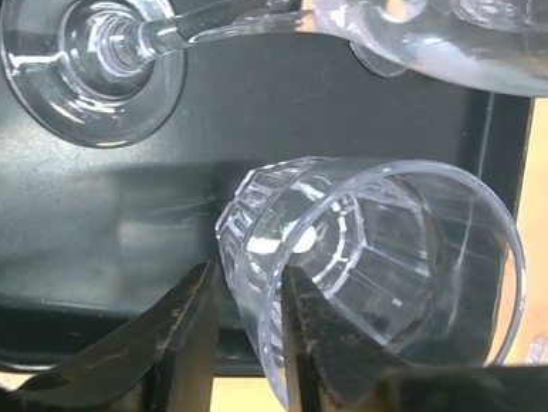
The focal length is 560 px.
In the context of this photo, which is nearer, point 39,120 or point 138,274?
point 39,120

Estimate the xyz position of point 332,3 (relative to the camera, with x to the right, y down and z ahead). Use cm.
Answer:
(1.1, -3.7, 10.2)

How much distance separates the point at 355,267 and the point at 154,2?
0.383 feet

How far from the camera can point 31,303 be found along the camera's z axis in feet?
0.56

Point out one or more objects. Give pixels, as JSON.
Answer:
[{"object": "ribbed clear tumbler", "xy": [381, 252]}]

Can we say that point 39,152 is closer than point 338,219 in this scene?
Yes

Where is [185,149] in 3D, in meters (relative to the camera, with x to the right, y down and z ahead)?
(-0.034, -0.021, 0.210)

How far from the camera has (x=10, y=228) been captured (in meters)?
0.17

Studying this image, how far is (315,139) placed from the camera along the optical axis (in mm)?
263

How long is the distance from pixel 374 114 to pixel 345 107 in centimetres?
2.4

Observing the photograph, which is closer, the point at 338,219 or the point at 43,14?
the point at 43,14

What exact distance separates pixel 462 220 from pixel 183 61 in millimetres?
113

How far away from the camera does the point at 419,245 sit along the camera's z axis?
190 millimetres

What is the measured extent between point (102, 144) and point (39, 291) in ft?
0.17

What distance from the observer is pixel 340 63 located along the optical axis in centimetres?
27.1

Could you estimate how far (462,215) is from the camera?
180 millimetres

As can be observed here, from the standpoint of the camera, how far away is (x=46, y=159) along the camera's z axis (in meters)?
0.17

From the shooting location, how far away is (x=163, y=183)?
0.671 ft
